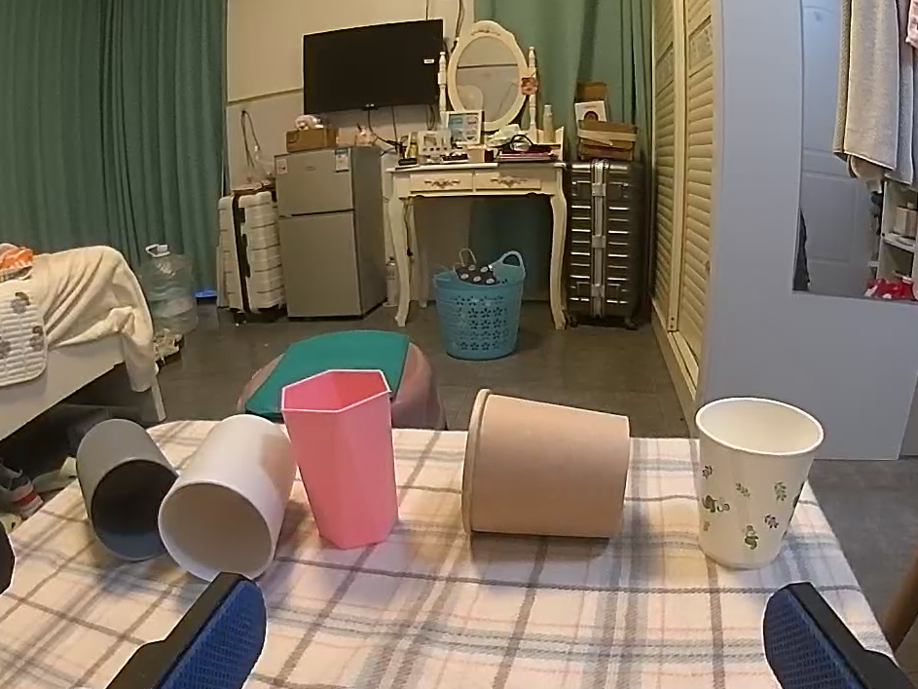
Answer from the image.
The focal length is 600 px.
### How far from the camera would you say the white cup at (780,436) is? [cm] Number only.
32.9

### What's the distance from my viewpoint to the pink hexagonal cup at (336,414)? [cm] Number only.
30.8

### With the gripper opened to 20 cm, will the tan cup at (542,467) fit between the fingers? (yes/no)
Yes.

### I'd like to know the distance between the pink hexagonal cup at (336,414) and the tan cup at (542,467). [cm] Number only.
11.4

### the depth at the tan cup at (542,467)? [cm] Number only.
32.2

